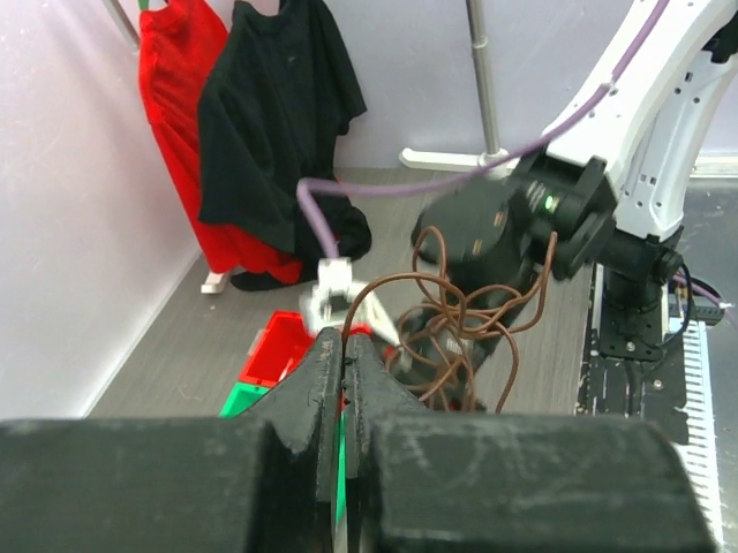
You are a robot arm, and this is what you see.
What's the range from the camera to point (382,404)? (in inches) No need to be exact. 3 in
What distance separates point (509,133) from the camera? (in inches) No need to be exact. 36 in
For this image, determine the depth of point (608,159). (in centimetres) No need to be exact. 37 cm
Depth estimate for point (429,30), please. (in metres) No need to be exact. 0.81 m
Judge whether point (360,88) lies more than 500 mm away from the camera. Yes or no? yes
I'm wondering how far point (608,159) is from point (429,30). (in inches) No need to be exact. 21 in
